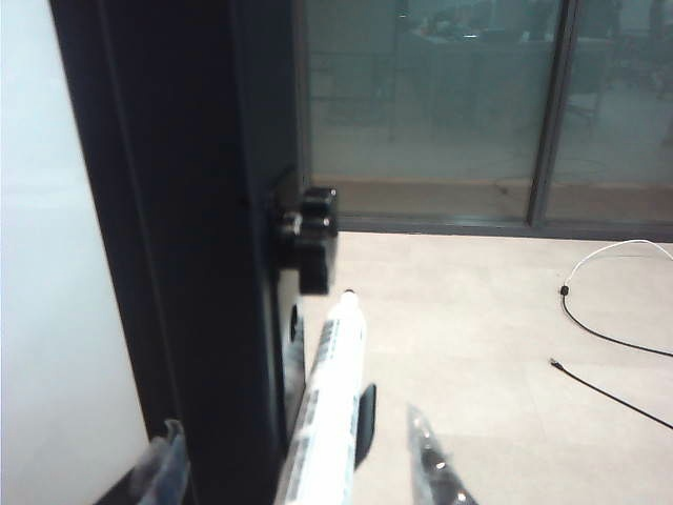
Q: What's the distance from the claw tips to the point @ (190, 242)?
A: I estimate 4.5 cm.
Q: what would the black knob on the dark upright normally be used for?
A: It's normally turned by hand to tighten or loosen something.
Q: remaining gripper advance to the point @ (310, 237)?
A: 1.6 cm or so.
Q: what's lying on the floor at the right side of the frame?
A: Thin cables, mostly black with a white section.
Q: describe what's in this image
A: A wrist or gripper camera view of a white marker-like pen beside a dark upright frame with a black knob, with a pale floor, loose cables and glass panels behind.
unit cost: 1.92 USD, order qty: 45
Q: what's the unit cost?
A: The unit cost is 1.92 USD.
